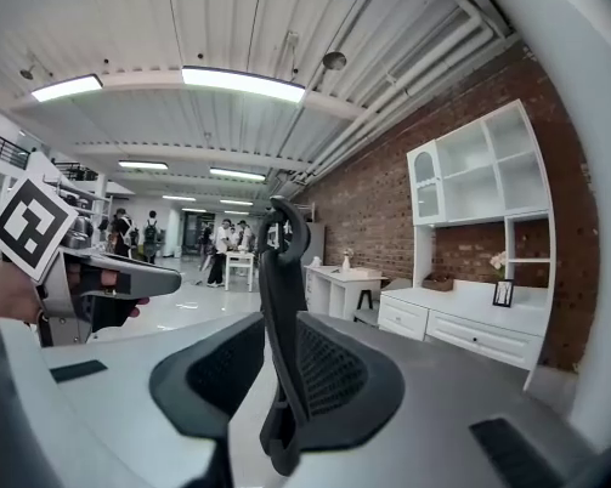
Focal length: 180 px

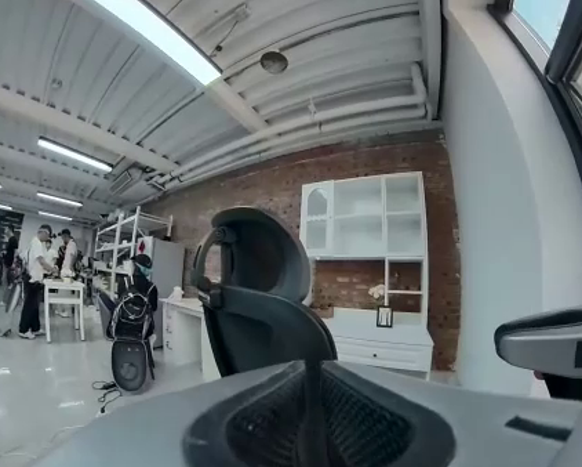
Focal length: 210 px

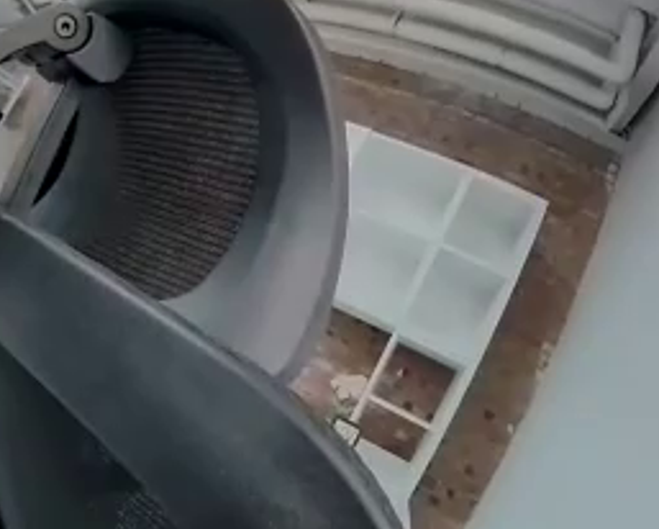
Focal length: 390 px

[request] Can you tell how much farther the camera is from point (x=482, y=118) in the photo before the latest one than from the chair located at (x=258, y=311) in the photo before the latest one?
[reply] 0.53m.
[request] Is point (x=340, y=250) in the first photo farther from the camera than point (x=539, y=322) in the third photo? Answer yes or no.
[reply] Yes.
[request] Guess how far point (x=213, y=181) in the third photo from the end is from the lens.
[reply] 3.91m.
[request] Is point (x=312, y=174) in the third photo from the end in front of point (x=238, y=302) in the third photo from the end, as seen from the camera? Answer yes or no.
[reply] No.
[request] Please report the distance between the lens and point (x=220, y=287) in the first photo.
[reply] 3.67m.
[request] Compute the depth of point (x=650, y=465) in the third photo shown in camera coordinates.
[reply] 0.56m.
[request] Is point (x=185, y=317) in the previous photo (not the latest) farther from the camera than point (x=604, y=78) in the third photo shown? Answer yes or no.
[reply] Yes.
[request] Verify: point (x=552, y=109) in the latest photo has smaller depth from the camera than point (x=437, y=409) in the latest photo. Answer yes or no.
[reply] No.
